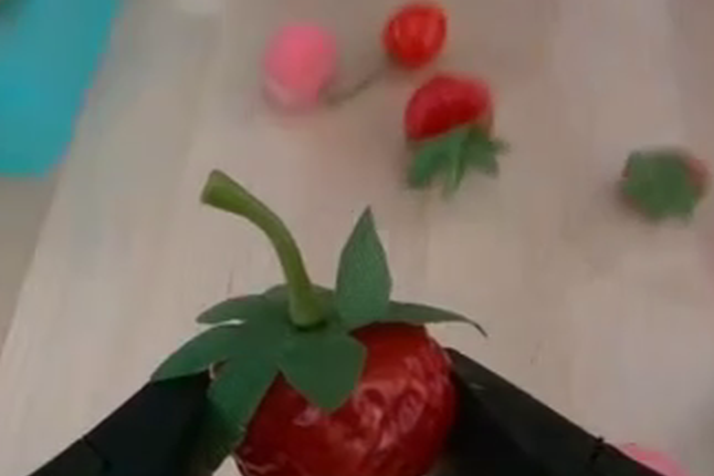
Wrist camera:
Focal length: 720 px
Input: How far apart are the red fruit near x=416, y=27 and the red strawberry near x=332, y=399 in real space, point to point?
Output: approx 227 mm
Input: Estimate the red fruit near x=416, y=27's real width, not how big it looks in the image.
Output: 24 mm or so.
